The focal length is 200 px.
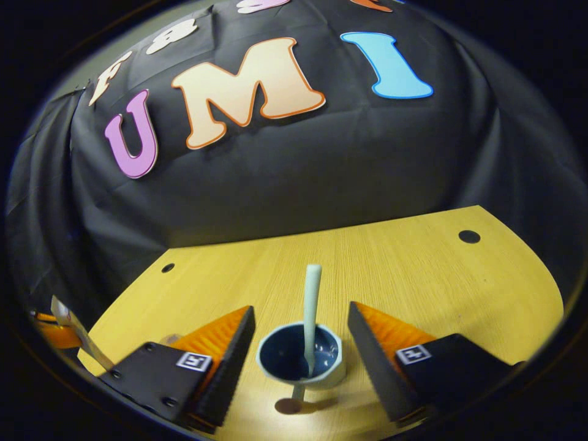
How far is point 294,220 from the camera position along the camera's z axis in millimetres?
521

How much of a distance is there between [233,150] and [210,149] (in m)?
0.067

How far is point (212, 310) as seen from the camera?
0.329m

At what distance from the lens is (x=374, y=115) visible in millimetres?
355

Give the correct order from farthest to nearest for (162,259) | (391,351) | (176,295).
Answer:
1. (162,259)
2. (176,295)
3. (391,351)

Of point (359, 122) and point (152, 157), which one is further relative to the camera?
point (152, 157)

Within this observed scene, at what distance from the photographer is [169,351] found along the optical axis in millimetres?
61

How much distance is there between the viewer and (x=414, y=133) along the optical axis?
35.3 centimetres

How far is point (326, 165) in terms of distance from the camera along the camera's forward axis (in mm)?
434

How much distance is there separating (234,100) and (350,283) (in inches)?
20.62

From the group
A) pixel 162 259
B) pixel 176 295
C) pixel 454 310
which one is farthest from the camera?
pixel 162 259

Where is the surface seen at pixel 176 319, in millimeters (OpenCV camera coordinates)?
(-255, 237, 313)

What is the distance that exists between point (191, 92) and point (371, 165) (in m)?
0.522

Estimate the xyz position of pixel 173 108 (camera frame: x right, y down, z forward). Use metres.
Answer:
(-0.340, -0.360, 0.384)

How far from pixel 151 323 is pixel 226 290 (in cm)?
22.5

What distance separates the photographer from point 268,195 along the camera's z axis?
0.495 metres

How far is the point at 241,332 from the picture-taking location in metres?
0.101

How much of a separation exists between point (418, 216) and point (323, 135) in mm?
335

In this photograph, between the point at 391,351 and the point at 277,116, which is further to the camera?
the point at 277,116

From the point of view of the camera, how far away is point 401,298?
24.6 cm

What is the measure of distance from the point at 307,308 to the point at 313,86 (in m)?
0.472

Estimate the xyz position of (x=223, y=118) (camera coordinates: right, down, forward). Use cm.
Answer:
(-17.5, -28.7, 40.4)

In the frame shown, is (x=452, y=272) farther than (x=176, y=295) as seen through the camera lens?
No
